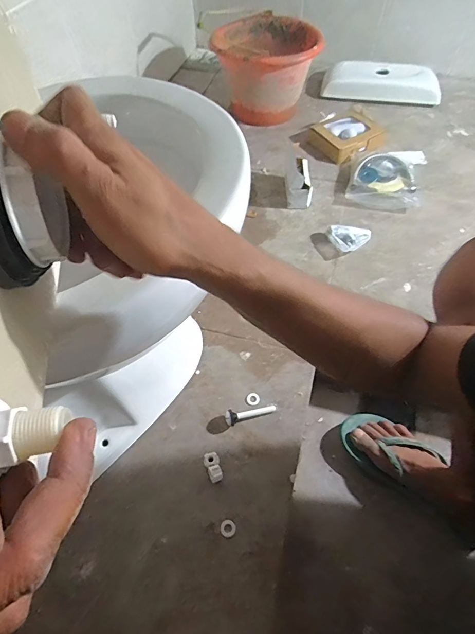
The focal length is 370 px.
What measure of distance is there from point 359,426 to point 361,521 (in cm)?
14.6

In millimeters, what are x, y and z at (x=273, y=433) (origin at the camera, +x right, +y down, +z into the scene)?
(57, 186, 596)

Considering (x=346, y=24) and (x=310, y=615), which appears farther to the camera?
(x=346, y=24)

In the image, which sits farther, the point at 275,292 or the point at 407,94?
the point at 407,94

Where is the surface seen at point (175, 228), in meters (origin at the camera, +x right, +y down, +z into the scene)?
(-0.033, -0.047, 0.199)

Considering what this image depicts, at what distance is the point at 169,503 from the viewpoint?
540 millimetres

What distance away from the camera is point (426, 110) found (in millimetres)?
1081

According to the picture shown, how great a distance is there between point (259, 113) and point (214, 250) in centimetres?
98.3

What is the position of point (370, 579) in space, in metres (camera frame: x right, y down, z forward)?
(0.198, 0.391, 0.555)

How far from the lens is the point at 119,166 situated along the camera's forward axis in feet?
0.609

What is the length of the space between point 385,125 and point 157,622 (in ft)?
3.861

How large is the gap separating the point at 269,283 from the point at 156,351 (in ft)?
1.417

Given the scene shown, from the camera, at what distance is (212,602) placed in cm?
48.1

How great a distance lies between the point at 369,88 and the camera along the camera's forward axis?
1090 mm

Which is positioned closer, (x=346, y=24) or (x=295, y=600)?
(x=295, y=600)

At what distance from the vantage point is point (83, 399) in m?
0.528

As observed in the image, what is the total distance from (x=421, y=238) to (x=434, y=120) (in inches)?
18.99

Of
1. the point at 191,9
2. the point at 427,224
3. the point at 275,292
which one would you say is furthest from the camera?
the point at 191,9

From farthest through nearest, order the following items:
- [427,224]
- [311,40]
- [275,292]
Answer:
1. [311,40]
2. [427,224]
3. [275,292]

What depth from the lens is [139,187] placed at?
189 mm

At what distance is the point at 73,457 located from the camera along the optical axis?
0.517 ft

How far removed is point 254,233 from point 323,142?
337 millimetres

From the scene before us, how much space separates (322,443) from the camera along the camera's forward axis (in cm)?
66.7
